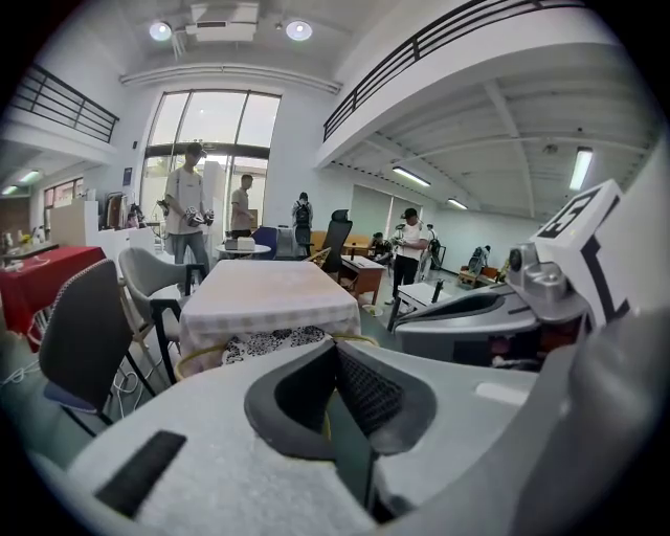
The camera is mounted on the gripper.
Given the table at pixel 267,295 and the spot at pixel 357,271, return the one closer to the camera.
the table at pixel 267,295

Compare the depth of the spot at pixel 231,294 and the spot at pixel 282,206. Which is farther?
the spot at pixel 282,206

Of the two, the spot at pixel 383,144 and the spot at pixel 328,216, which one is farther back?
the spot at pixel 328,216

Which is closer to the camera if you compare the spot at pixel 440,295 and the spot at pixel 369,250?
the spot at pixel 440,295

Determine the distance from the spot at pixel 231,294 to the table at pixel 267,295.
0.13 m

